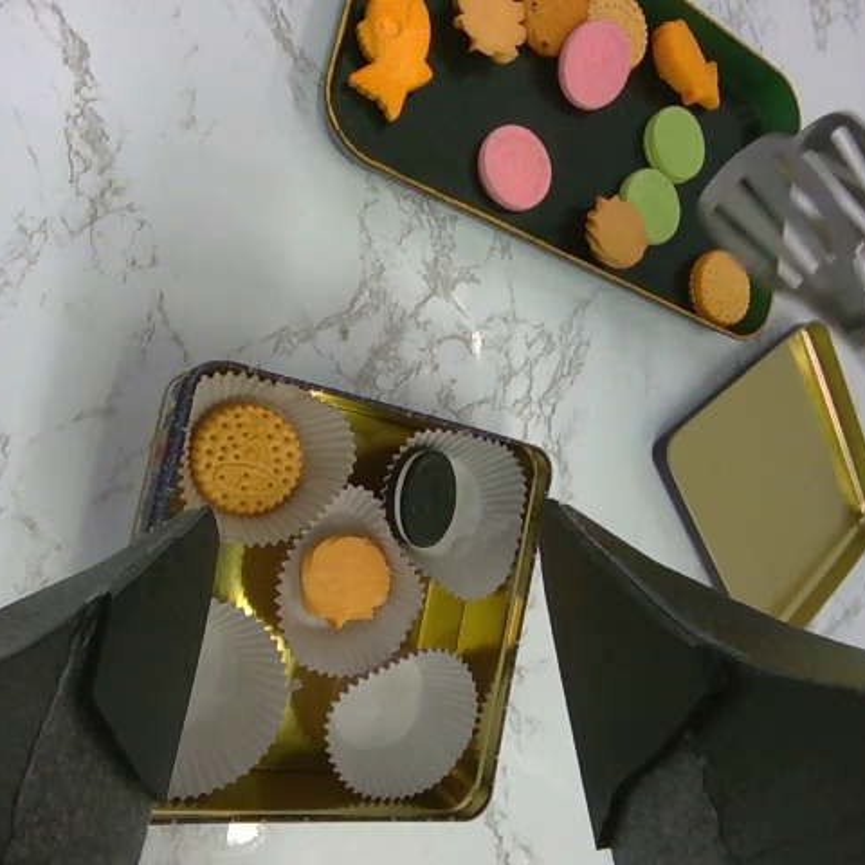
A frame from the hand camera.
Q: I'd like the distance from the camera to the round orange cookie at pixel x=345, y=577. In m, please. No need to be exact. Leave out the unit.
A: 0.32
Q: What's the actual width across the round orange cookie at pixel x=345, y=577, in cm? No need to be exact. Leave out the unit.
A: 4
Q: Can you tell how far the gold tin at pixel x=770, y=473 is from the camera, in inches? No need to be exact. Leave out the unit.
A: 19
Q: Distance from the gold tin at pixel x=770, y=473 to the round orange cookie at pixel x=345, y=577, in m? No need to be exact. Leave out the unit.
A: 0.33
